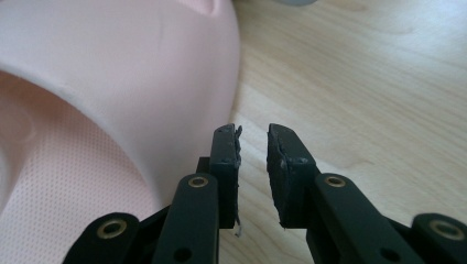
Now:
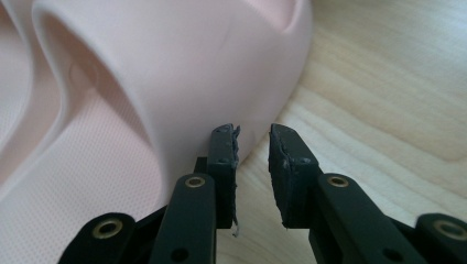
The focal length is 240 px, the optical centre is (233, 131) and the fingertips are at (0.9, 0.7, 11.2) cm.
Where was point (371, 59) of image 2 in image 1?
[280, 69]
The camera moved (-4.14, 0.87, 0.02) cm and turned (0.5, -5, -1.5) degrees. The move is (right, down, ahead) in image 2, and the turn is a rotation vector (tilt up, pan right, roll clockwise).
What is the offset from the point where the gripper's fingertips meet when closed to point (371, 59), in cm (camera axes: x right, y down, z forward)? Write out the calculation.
Same point in image 1: (280, 69)
Lens distortion: small
Corrected for the turn = (280, 69) rotated by (-0.5, 5, 1.5) degrees = (304, 71)
Disparity in x = 304 − 371 = -67 px
Pixels from centre = 304 − 233 = 71 px
Depth = (focal length × move right − pixels from centre × move ahead) ÷ disparity = (240 × (-4.14) − 71 × 0.02) ÷ (-67) = (-993.6 − 1.42) ÷ (-67) = -995.02 ÷ (-67) = 14.9 cm
Right of the camera = (x − centre x) × depth ÷ focal length = (371 − 233) × 14.9 ÷ 240 = 8.6 cm
Down from the camera = (y − centre y) × depth ÷ focal length = (59 − 131) × 14.9 ÷ 240 = -4.5 cm
Offset = (right, down, depth) − fingertips = (8.6, -4.5, 14.9) − (0.9, 0.7, 11.2) = (7.7, -5.2, 3.7) cm
Between the fingers? no
